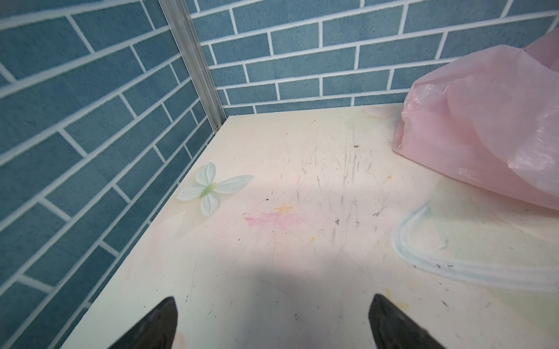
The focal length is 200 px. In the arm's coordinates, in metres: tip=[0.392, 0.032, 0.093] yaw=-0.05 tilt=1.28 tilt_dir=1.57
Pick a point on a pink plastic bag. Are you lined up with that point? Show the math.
Pink plastic bag: at (478, 127)
Going straight down, the gripper lands at: (288, 346)
Error right in the picture ≈ 0.208 m
Error up in the picture ≈ 0.149 m
Picture right, in the arm's axes = (cos(yaw), sin(yaw)) = (cos(-0.05), sin(-0.05)) = (0.999, -0.050)
Picture up, in the arm's axes = (-sin(yaw), cos(yaw)) = (0.050, 0.999)
Move = error right × picture right + error up × picture up = 0.208 × (0.999, -0.050) + 0.149 × (0.050, 0.999) = (0.215, 0.138) m
New position = tip + move = (0.392, 0.032) + (0.215, 0.138) = (0.607, 0.170) m
Distance to move = √(0.215² + 0.138²) = 0.255 m
Lined up (within 0.02 m)? 0.255 ≥ 0.02, so no
